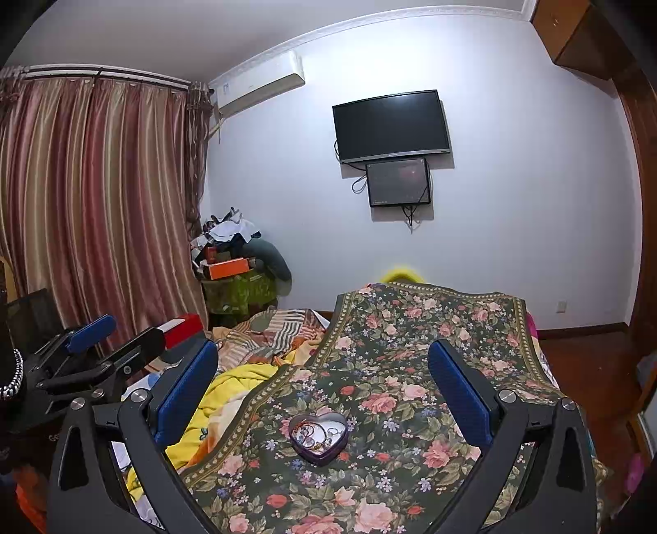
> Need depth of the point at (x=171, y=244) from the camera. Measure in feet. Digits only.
5.7
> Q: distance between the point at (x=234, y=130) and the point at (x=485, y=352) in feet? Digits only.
8.0
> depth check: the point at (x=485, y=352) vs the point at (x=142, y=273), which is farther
point at (x=142, y=273)
